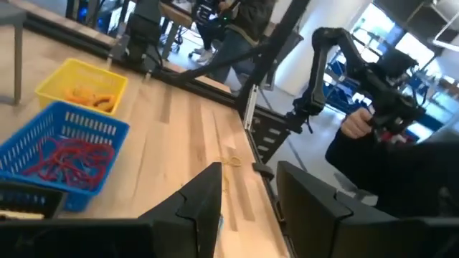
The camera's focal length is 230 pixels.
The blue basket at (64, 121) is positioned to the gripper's left.
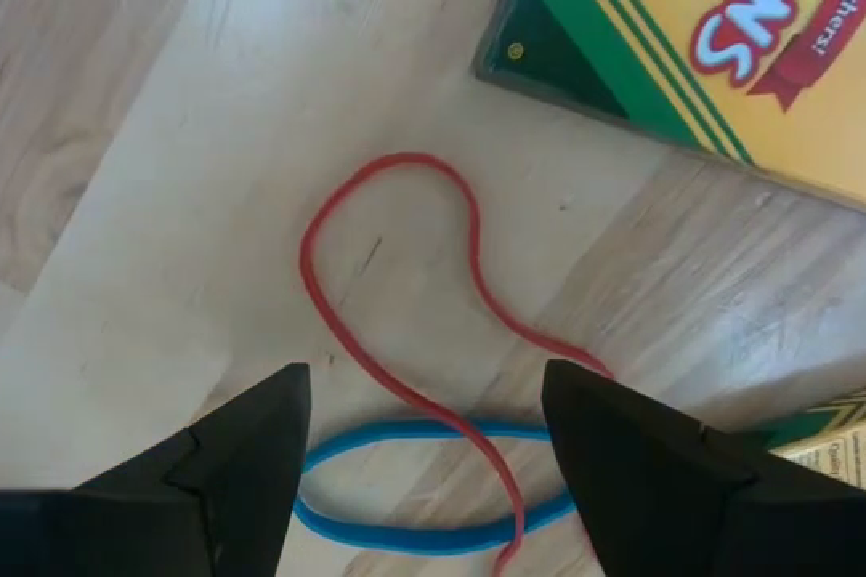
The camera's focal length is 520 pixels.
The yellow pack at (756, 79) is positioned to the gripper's right.
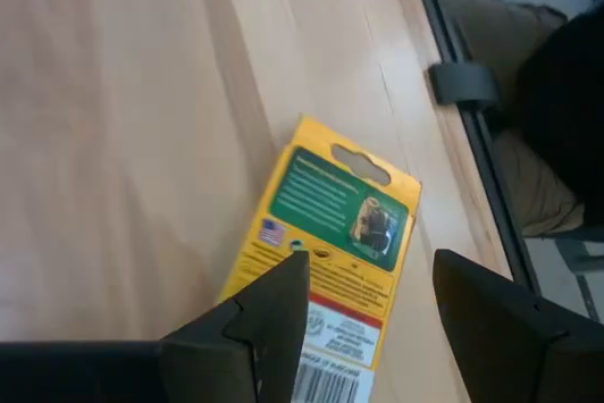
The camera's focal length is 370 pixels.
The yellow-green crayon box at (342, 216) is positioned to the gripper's left.
